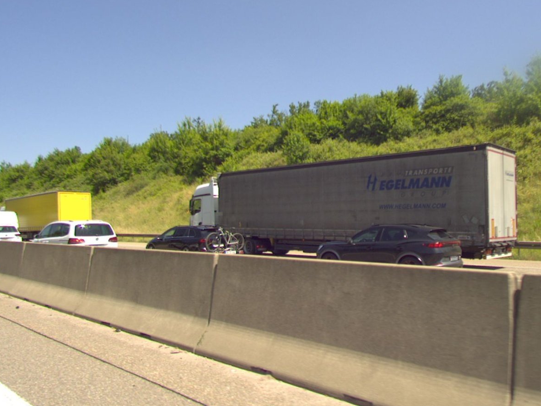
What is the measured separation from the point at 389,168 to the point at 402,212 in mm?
1594

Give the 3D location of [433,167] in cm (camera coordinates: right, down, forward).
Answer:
(536, -113, 1471)

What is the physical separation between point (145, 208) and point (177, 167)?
10497 mm

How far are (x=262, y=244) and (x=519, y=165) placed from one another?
11071 mm

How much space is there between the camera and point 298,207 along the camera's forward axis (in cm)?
1915

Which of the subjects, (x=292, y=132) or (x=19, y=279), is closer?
(x=19, y=279)

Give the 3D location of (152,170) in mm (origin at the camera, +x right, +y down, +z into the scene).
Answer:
(-17558, -4719, 71363)

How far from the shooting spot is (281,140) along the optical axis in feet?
174

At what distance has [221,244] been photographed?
18.0 m

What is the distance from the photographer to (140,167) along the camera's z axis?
71691 mm

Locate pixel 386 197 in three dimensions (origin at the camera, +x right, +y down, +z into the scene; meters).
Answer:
(4.12, -0.17, 15.94)

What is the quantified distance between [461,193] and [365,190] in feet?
12.1

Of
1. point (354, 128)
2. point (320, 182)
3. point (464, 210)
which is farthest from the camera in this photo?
point (354, 128)

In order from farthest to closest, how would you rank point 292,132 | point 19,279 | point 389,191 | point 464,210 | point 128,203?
point 128,203 > point 292,132 > point 389,191 > point 464,210 > point 19,279

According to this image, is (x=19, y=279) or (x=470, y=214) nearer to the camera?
(x=19, y=279)

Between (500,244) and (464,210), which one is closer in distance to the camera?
(500,244)

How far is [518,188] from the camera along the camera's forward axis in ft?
45.0

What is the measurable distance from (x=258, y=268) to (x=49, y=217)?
96.2 feet

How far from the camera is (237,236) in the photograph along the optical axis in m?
18.3

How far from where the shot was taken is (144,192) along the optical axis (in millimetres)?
61853

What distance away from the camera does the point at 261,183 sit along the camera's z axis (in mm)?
20858

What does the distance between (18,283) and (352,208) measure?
10.9m

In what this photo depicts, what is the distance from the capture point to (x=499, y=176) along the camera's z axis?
13.1 metres
